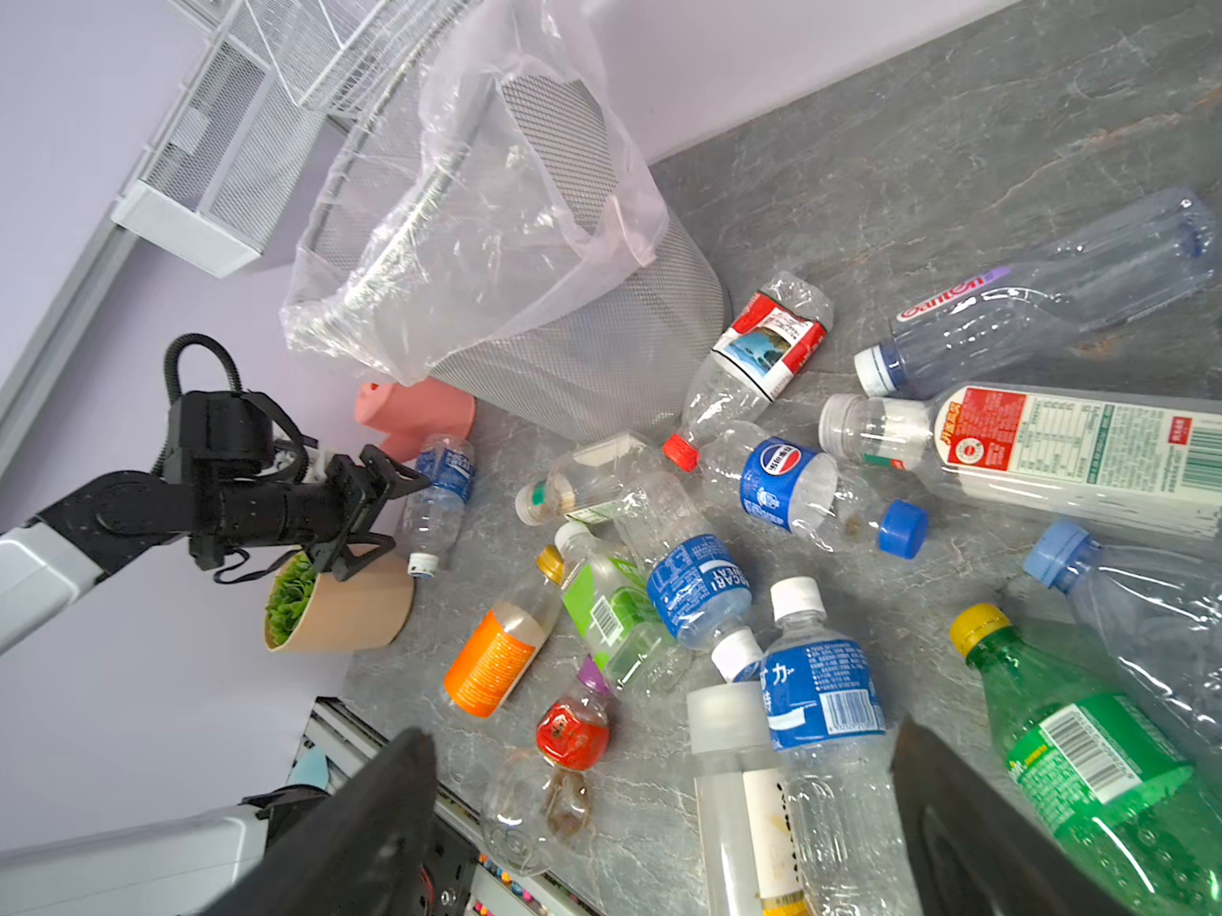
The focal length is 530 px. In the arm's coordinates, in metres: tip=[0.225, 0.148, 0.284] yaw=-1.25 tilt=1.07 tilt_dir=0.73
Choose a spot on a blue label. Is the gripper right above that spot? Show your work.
Blue label: at (821, 691)
Spot straight below the gripper: (956, 744)
Gap right in the picture ≈ -0.051 m
Gap up in the picture ≈ 0.025 m
Picture right, in the arm's axes = (cos(yaw), sin(yaw)) = (cos(-1.25), sin(-1.25)) = (0.315, -0.949)
Picture up, in the arm's axes = (-sin(yaw), cos(yaw)) = (0.949, 0.315)
Move = gap right * picture right + gap up * picture up = -0.051 * (0.315, -0.949) + 0.025 * (0.949, 0.315) = (0.008, 0.056) m
Target = tip + move = (0.225, 0.148) + (0.008, 0.056) = (0.233, 0.204) m
Length of the move = sqrt(0.008^2 + 0.056^2) = 0.057 m
Lined up (within 0.02 m)? 0.057 >= 0.02, so no
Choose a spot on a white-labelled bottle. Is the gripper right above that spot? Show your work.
White-labelled bottle: at (1152, 467)
Spot straight below the gripper: (956, 744)
Gap right in the picture ≈ 0.115 m
Gap up in the picture ≈ 0.102 m
Picture right, in the arm's axes = (cos(yaw), sin(yaw)) = (cos(-1.25), sin(-1.25)) = (0.315, -0.949)
Picture up, in the arm's axes = (-sin(yaw), cos(yaw)) = (0.949, 0.315)
Move = gap right * picture right + gap up * picture up = 0.115 * (0.315, -0.949) + 0.102 * (0.949, 0.315) = (0.133, -0.077) m
Target = tip + move = (0.225, 0.148) + (0.133, -0.077) = (0.358, 0.071) m
Length of the move = sqrt(0.133^2 + (-0.077)^2) = 0.154 m
Lined up (within 0.02 m)? 0.154 >= 0.02, so no
